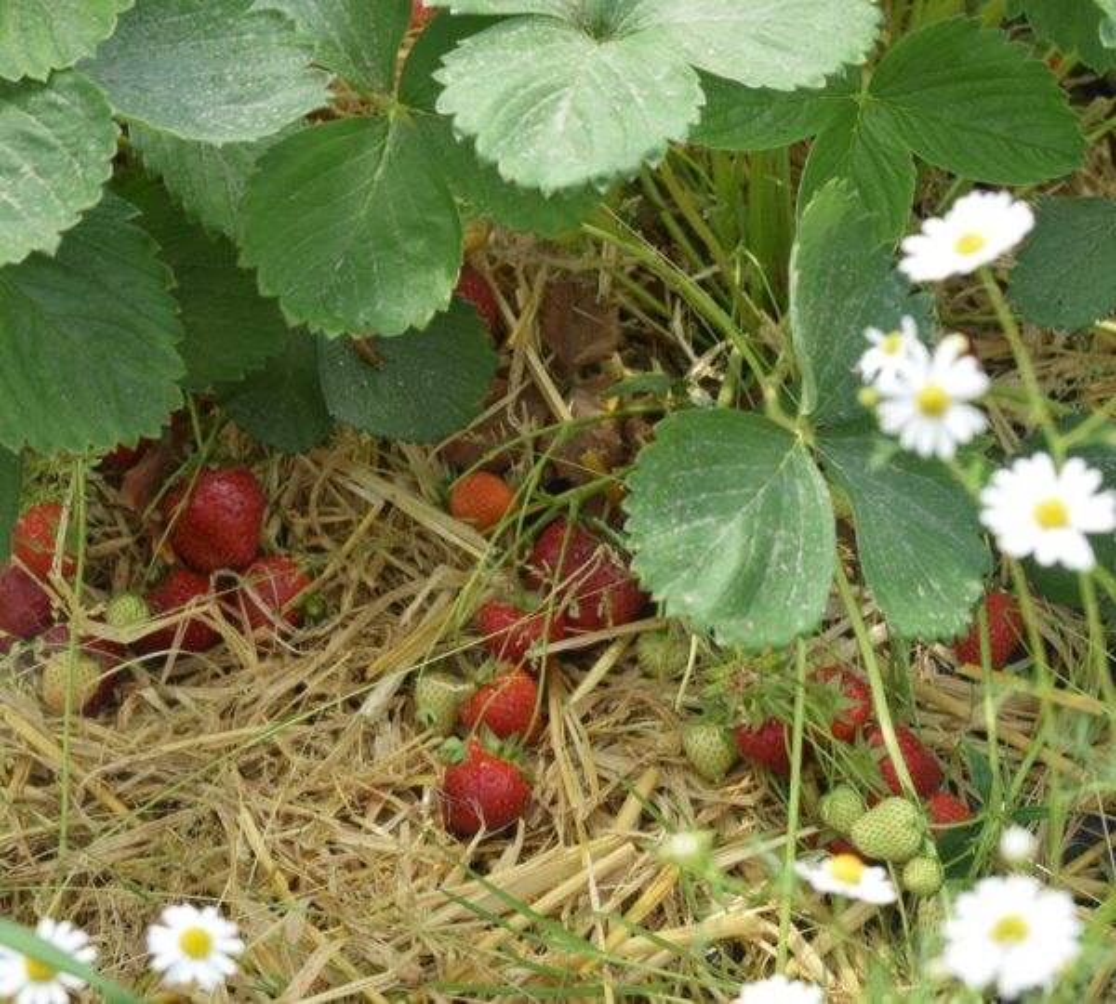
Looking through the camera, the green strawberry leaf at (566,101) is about 67.0 centimeters away.
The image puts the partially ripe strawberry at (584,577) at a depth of 78.8 centimeters.
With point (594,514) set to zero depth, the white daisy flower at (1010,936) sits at -26.7 centimeters.
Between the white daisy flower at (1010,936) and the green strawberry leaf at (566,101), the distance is 24.9 centimeters.
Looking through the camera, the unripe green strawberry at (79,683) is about 78.9 centimeters away.
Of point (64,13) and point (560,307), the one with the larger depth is point (560,307).
